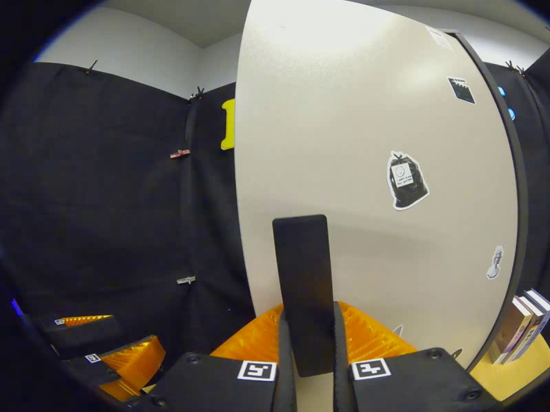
Input: What distance is the spot at (198,326) from the camera at? No need to be exact.
Output: 34in.
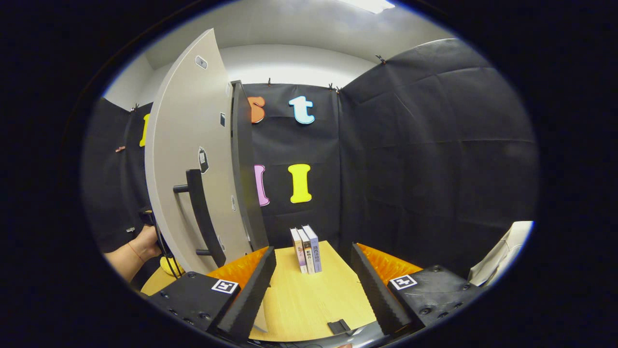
Input: What distance is the spot at (271,233) from the camera at? No need to be exact.
Output: 40in.
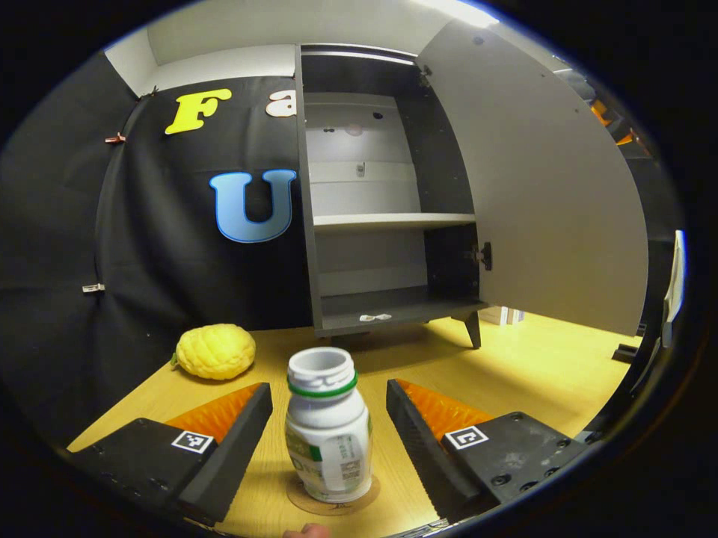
Input: What distance is the spot at (280,373) from the camera at? No need to be exact.
Output: 18in.
